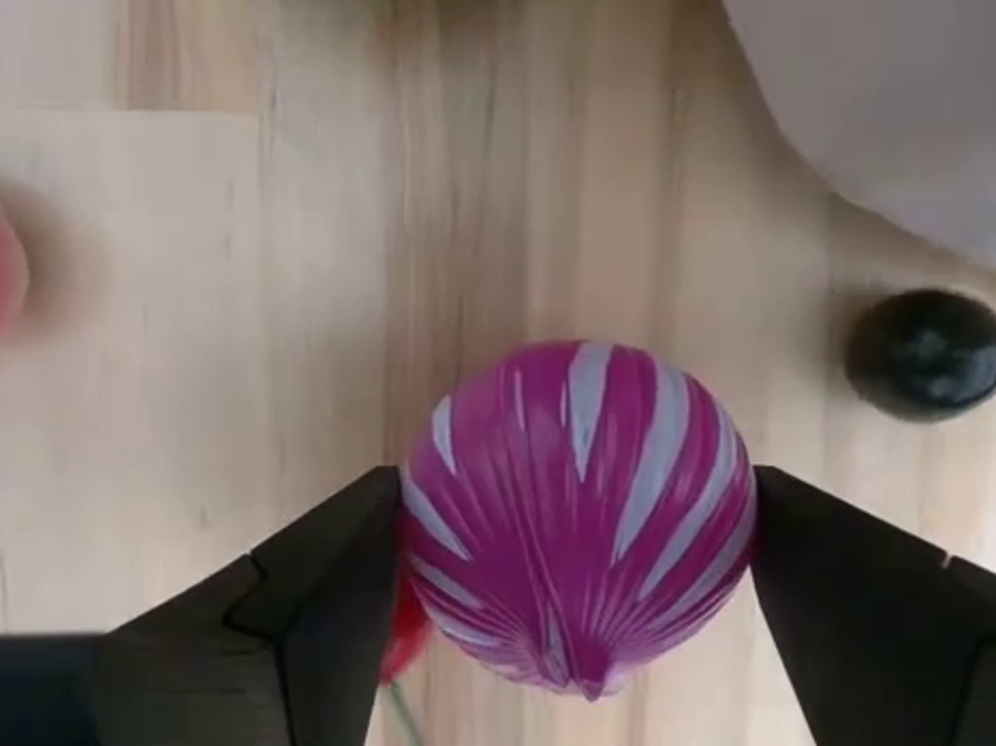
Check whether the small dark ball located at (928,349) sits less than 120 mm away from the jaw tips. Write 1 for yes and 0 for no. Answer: 1
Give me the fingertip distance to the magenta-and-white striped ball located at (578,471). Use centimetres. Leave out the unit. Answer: 2.4
